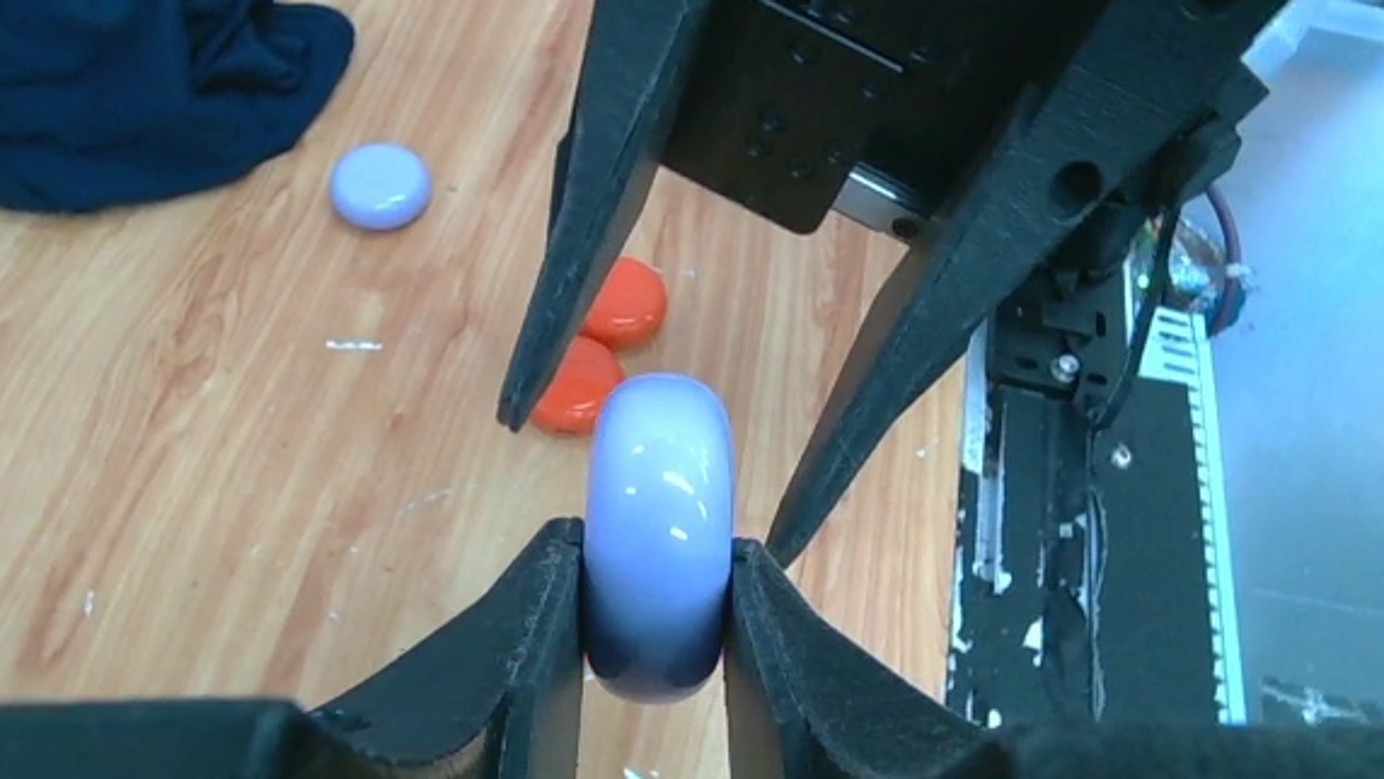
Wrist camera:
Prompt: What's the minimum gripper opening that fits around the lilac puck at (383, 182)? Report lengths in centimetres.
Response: 4.9cm

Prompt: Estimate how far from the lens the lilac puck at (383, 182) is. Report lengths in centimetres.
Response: 47.5cm

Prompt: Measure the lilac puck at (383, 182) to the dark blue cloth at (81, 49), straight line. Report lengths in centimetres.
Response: 14.6cm

